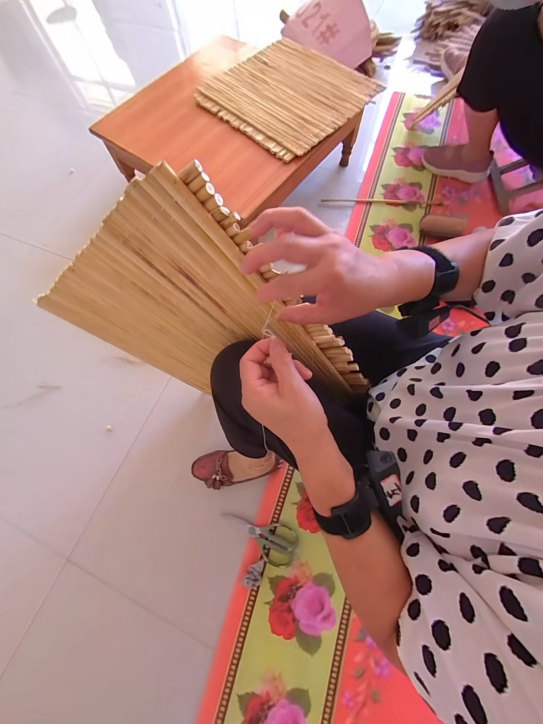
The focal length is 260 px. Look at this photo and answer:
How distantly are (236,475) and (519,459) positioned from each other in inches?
24.13

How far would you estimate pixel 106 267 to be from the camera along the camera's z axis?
0.338 metres

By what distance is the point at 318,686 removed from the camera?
1.909ft

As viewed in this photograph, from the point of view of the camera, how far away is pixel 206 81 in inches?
33.94

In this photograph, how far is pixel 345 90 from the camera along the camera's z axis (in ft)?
2.766

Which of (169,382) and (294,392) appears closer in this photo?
(294,392)

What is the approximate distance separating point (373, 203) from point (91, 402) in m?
1.231

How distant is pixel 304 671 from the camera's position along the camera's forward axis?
59.5 cm

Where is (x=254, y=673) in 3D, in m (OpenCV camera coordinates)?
(-0.039, 0.723, 0.599)

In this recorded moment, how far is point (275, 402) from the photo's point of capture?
9.58 inches

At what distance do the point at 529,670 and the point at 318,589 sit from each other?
626mm

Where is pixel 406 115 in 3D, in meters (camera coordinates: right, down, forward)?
(0.598, -1.091, 1.146)

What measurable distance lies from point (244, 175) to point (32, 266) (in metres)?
0.838

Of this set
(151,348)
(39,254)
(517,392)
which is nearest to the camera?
(517,392)

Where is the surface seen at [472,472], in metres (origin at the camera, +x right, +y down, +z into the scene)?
(0.172, 0.095, 0.221)

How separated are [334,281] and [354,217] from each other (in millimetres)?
1000

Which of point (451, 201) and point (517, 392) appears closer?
point (517, 392)

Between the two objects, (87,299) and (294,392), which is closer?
(294,392)

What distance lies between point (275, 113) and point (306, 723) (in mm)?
1610

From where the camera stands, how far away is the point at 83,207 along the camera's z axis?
117.2cm

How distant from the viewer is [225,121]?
83.7 centimetres

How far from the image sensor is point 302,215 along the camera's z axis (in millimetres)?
220

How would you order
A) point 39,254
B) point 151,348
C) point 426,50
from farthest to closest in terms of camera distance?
point 426,50, point 39,254, point 151,348
